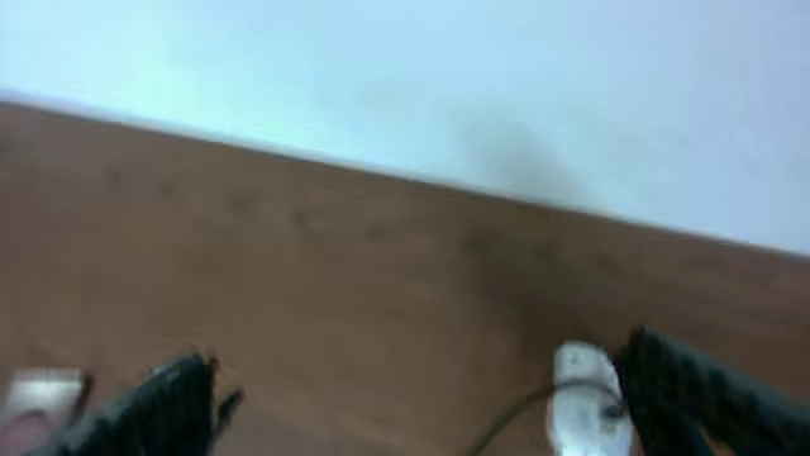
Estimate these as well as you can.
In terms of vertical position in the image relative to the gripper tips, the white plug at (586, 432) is further down.
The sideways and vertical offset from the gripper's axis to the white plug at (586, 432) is 16.6 cm right and 25.0 cm down.
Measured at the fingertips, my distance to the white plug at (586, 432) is 35.3 cm.
